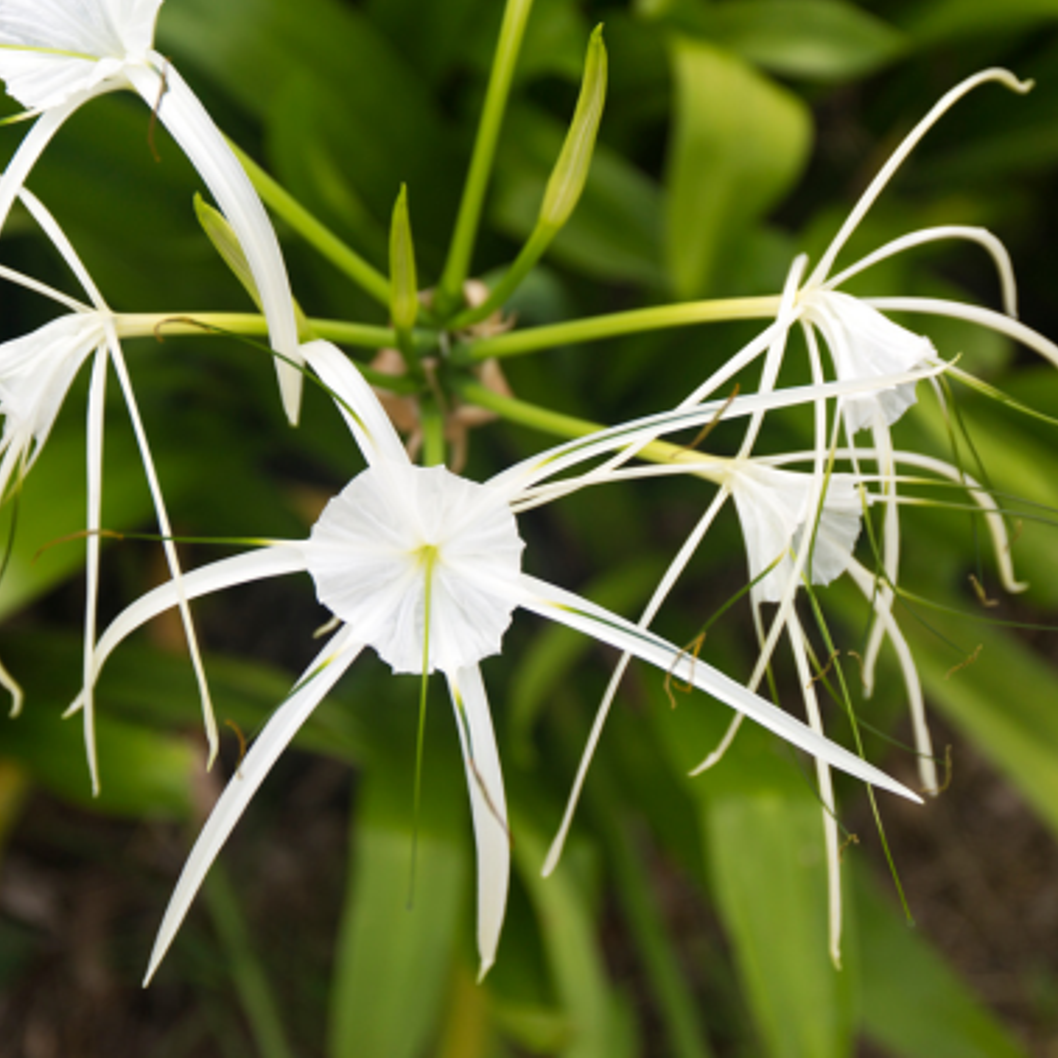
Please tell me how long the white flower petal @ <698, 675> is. about 8.3 cm
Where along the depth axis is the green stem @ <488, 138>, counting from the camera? about 30.9 cm
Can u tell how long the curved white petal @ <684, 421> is about 8.7 cm
